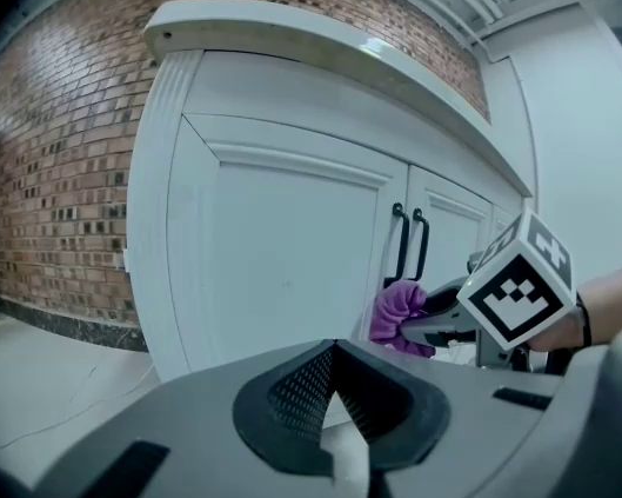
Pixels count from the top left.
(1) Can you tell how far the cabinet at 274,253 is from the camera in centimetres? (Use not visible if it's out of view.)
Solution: 19.4
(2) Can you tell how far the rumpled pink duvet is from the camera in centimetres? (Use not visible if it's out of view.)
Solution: not visible
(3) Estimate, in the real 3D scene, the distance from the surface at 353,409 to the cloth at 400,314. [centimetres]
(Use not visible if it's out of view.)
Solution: 15.4
